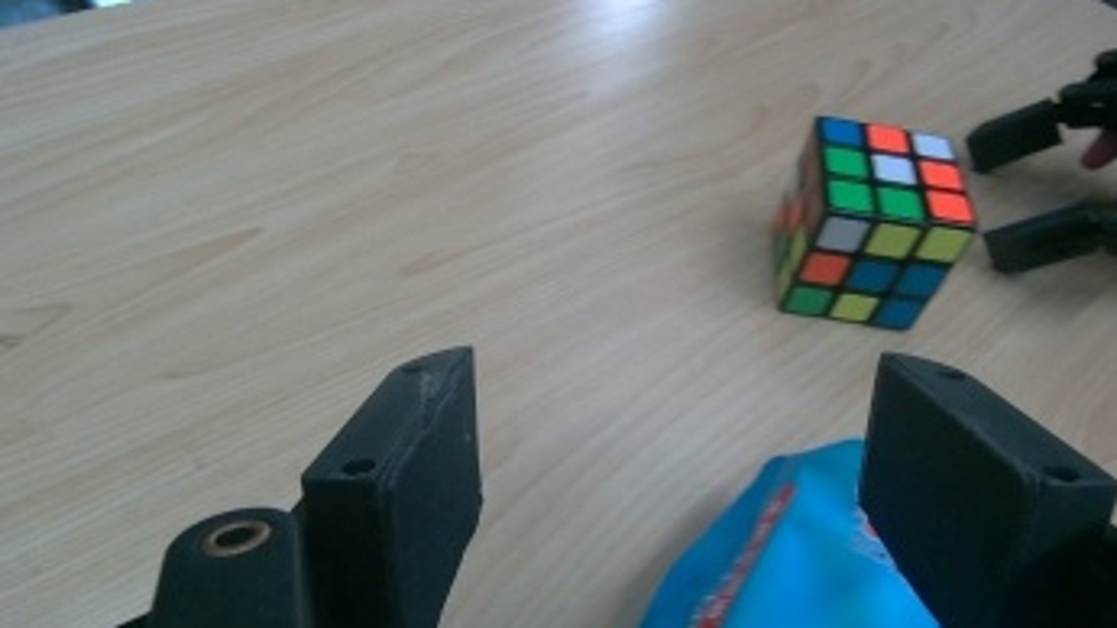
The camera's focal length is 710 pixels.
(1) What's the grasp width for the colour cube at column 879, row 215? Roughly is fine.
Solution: approximately 3 inches
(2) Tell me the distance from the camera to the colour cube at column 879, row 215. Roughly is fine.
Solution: approximately 10 inches
